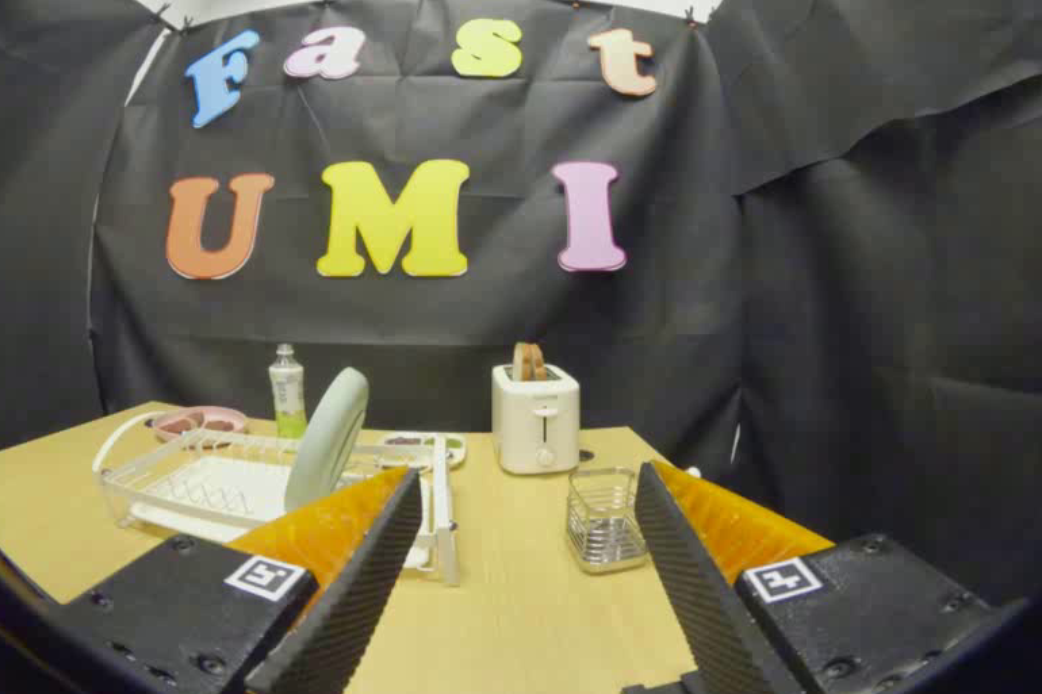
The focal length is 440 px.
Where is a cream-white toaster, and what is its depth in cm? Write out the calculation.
Pixel: (533, 407)
Endpoints: (491, 418), (578, 418)
Size in pixels = 578 - 491 = 87 px
True size ~ 12.9 cm
Distance = focal length * true size / size in pixels = 440 * 12.9 / 87 = 65.2 cm
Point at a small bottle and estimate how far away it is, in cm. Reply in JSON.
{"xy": [287, 369], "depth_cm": 64.4}
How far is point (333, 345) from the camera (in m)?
0.894
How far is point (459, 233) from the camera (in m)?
0.965
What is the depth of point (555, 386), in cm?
63.1
